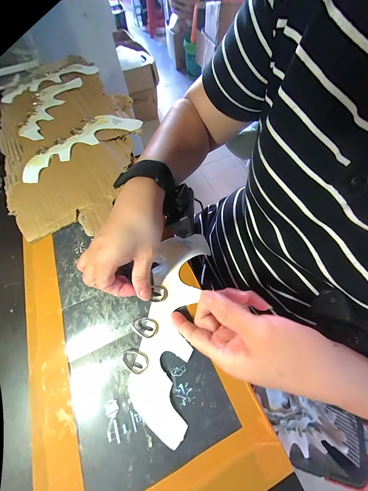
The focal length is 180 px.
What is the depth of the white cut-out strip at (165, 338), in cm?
21.5
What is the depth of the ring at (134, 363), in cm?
19.0
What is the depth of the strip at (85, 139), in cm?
34.7
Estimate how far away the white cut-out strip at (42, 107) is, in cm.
39.3
